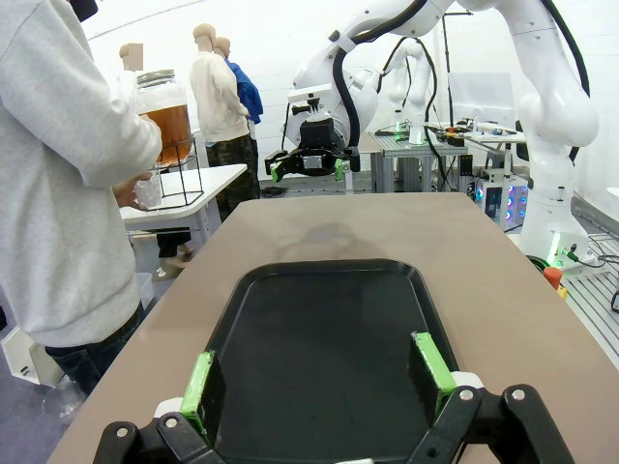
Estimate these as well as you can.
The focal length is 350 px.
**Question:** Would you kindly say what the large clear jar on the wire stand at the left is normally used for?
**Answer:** It is normally used for holding and serving drinks.

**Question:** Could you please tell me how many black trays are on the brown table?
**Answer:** There is one black tray on the brown table.

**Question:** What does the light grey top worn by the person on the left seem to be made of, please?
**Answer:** Soft fabric

**Question:** i need the depth for the black tray located at (330, 337)
Report lengths in centimeters. Number only.
**Answer:** 39.9

